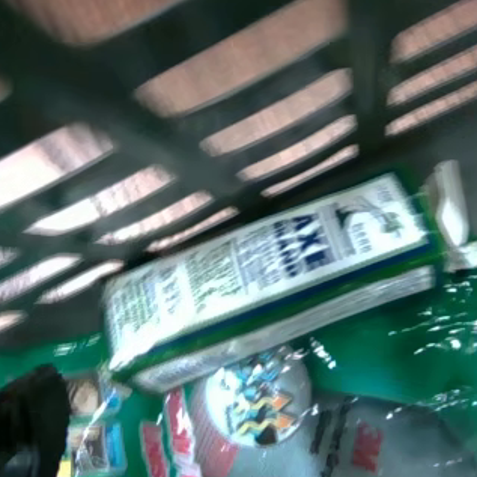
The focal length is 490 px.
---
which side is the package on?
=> right
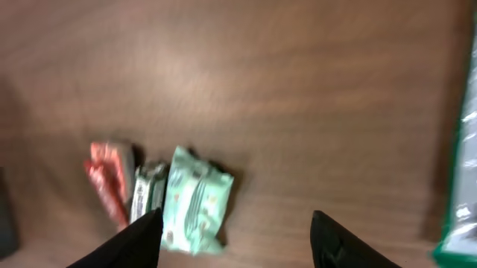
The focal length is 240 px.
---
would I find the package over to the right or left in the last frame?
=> left
